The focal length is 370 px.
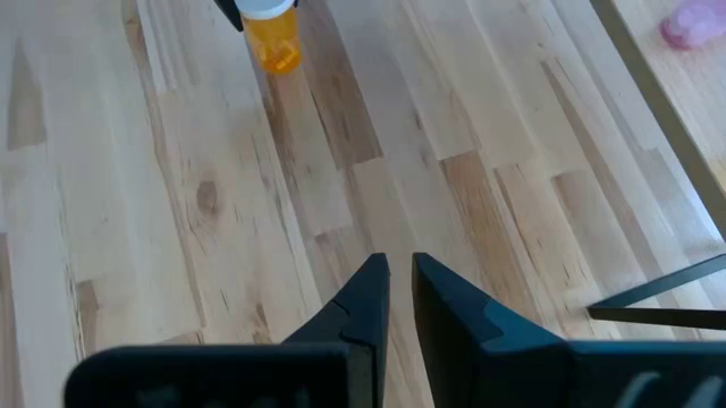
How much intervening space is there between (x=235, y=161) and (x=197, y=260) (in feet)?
0.29

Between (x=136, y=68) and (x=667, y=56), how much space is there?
1.299 ft

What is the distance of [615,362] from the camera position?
0.04 m

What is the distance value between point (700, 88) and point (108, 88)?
42.7 cm

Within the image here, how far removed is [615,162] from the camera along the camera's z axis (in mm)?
337

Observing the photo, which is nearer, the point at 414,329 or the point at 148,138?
the point at 414,329

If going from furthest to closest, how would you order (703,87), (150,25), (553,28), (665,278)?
(553,28)
(150,25)
(665,278)
(703,87)

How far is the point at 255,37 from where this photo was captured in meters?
0.29

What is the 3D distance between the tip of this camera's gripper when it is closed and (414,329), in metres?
0.20

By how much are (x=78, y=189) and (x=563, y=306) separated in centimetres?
41.1

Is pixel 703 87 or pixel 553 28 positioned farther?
pixel 553 28

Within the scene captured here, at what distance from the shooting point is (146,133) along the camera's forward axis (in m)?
0.32

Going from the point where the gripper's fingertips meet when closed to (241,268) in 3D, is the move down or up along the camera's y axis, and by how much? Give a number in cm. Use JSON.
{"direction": "down", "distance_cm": 3.1}

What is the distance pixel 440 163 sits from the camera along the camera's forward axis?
326mm

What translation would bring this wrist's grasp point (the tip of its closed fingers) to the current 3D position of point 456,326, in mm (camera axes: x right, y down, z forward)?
(5, 4, -42)

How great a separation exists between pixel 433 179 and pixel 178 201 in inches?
8.49

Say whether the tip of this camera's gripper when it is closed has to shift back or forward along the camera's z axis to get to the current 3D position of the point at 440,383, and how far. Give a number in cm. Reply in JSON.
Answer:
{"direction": "back", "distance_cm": 3.0}

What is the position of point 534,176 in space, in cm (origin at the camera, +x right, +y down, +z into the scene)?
(14.7, -2.7, 32.8)

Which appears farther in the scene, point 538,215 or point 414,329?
point 538,215

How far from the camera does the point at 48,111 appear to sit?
31.5 centimetres

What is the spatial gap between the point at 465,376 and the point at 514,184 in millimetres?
288

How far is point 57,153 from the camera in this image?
306 mm

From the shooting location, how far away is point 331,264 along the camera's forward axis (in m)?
0.30

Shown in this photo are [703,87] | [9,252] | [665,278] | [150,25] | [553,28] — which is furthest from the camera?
[553,28]

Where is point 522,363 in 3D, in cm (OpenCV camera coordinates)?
(1.9, 1.9, 4.5)

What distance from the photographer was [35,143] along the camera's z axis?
0.31 meters

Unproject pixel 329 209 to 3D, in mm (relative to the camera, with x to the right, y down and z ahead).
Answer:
(-34, 3, 309)
